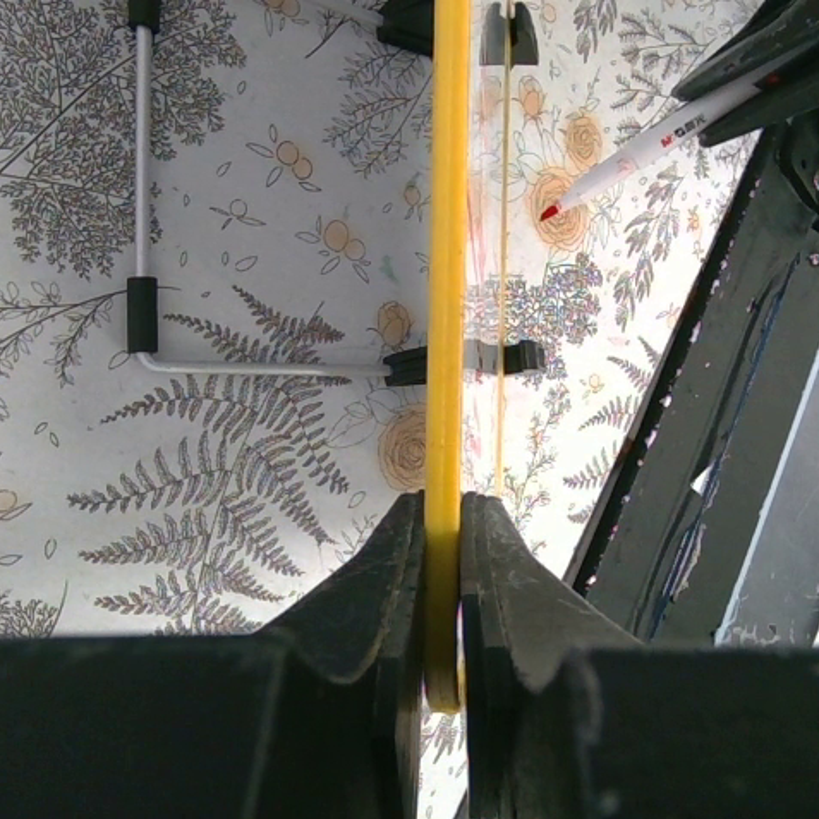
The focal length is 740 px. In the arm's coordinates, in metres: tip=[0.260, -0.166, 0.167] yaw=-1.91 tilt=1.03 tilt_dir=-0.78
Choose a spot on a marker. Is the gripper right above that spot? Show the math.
Marker: at (644, 150)
Spot straight below the gripper: (216, 474)
Error right in the picture ≈ 0.099 m
Error up in the picture ≈ 0.107 m
Picture right, in the arm's axes = (cos(yaw), sin(yaw)) = (cos(-1.91), sin(-1.91)) = (-0.333, -0.943)
Picture up, in the arm's axes = (-sin(yaw), cos(yaw)) = (0.943, -0.333)
Move = error right × picture right + error up × picture up = 0.099 × (-0.333, -0.943) + 0.107 × (0.943, -0.333) = (0.068, -0.129) m
Target = tip + move = (0.260, -0.166) + (0.068, -0.129) = (0.328, -0.295) m
Distance to move = √(0.068² + (-0.129)²) = 0.146 m
Lined up (within 0.02 m)? 0.146 ≥ 0.02, so no
